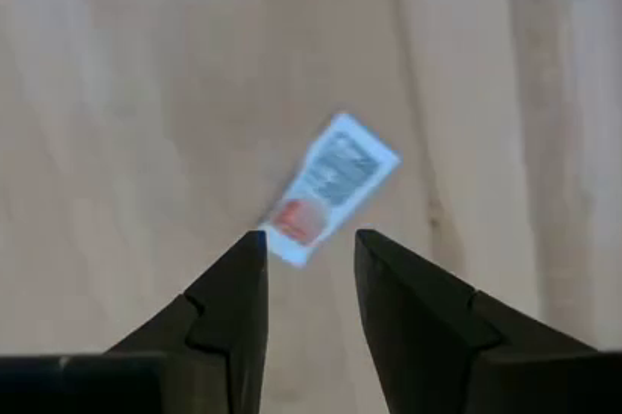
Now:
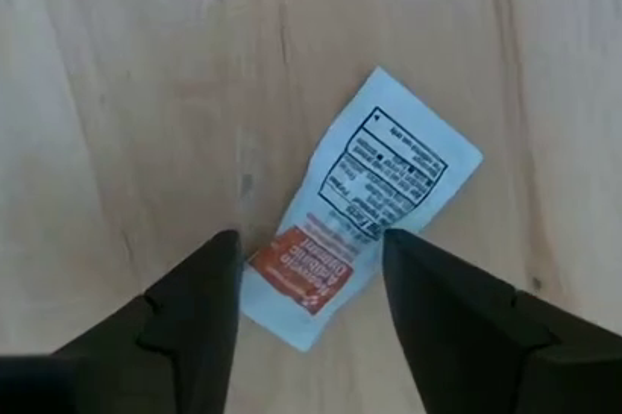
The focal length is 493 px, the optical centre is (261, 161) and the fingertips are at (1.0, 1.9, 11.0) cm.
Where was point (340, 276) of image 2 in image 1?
[319, 225]
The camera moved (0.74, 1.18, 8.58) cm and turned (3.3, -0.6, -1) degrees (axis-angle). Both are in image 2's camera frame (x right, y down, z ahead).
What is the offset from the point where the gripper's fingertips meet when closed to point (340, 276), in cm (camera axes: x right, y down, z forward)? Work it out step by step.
In image 1: (319, 225)
Lens distortion: small
Corrected for the turn = (319, 225) rotated by (-3.3, 0.6, 1) degrees = (323, 255)
Disparity in y = 255 - 276 = -21 px
Pixels from centre = 255 - 161 = 94 px
Depth = (focal length * move down - pixels from centre * move ahead) / disparity = (493 * 1.18 - 94 * 8.58) / (-21) = (581.74 - 806.52) / (-21) = -224.78 / (-21) = 10.7 cm
Right of the camera = (x - centre x) * depth / focal length = (340 - 261) * 10.7 / 493 = 1.7 cm
Down from the camera = (y - centre y) * depth / focal length = (276 - 161) * 10.7 / 493 = 2.5 cm
From the fingertips = (right, down, depth) - fingertips = (1.7, 2.5, 10.7) - (1.0, 1.9, 11.0) = (0.7, 0.6, -0.3) cm
Would the fingertips close on that exact spot? yes
